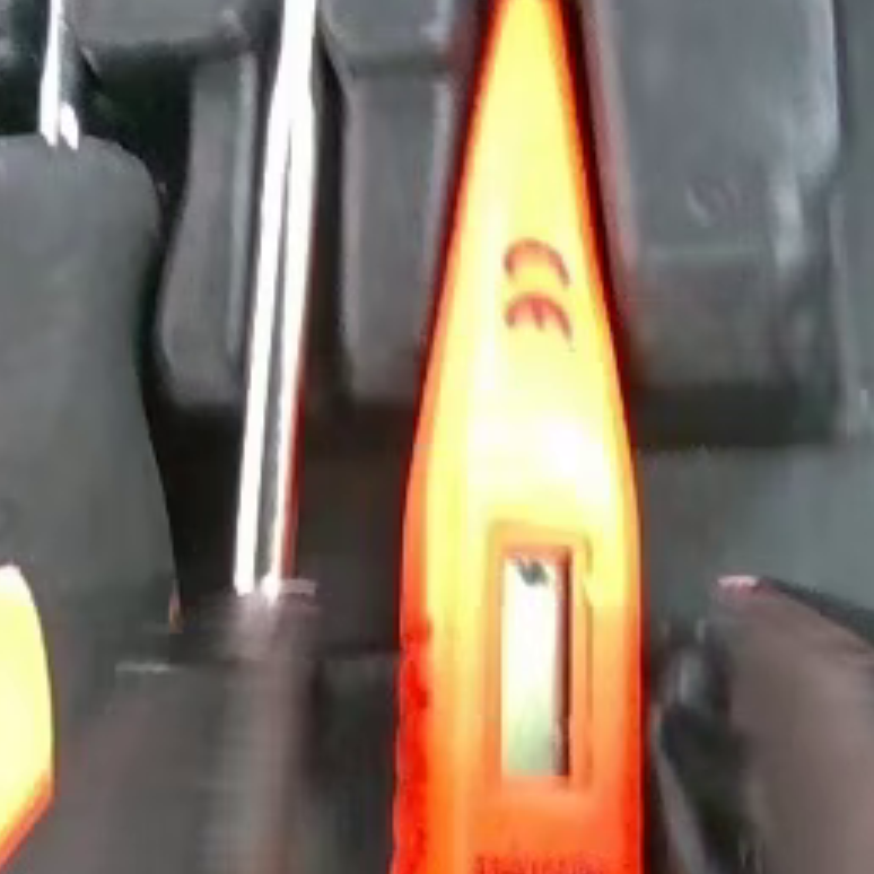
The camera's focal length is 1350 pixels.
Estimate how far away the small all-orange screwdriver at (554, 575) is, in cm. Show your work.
Real size: about 1.7 cm
Edges: (404, 575), (638, 575)
Apparent size = 638 - 404 = 234 px
Depth = focal length * real size / apparent size = 1350 * 1.7 / 234 = 9.8 cm
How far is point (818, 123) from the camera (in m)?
0.105
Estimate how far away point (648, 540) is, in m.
0.118
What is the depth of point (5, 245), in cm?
11.1
